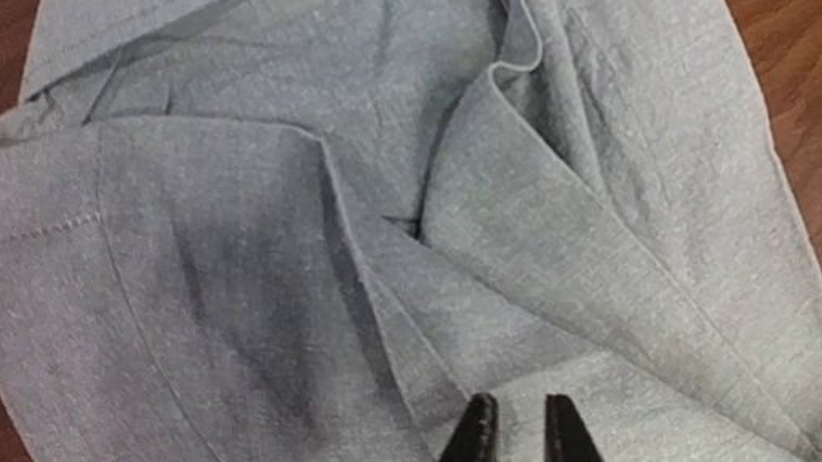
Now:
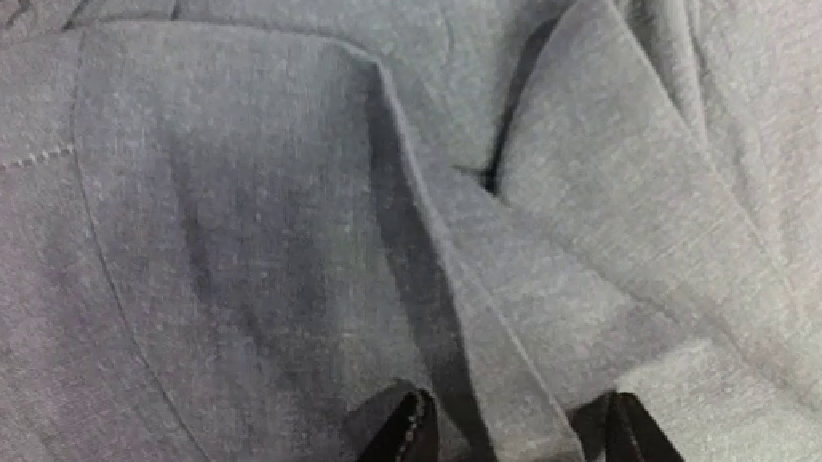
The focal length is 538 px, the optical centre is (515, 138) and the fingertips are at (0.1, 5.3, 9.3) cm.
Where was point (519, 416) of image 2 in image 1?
[435, 401]
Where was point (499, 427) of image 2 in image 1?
[419, 410]
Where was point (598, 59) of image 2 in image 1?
[489, 130]
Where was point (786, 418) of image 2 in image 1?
[686, 415]
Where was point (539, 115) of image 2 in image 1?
[449, 175]
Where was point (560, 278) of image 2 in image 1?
[466, 299]
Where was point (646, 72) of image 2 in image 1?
[531, 136]
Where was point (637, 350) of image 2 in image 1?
[541, 359]
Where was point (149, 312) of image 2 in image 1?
[161, 333]
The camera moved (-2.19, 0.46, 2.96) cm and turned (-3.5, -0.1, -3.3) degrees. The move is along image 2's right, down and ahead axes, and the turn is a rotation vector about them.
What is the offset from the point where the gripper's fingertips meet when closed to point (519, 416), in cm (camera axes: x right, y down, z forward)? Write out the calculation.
Match in image 1: (435, 401)
Lens distortion: too large to triangulate
Depth by eye: about 8.9 cm
Right of the camera: about 0.1 cm
Down from the camera: about 5.0 cm
Offset = (right, down, depth) - fingertips = (0.1, 5.0, 8.9) - (0.1, 5.3, 9.3) = (0.0, -0.3, -0.4) cm
Between the fingers? yes
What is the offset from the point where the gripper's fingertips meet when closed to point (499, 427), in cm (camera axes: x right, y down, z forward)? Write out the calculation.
Match in image 1: (419, 410)
Lens distortion: too large to triangulate
Depth by eye: about 8.8 cm
Right of the camera: about -0.3 cm
Down from the camera: about 5.2 cm
Offset = (right, down, depth) - fingertips = (-0.3, 5.2, 8.8) - (0.1, 5.3, 9.3) = (-0.4, -0.1, -0.5) cm
Between the fingers? yes
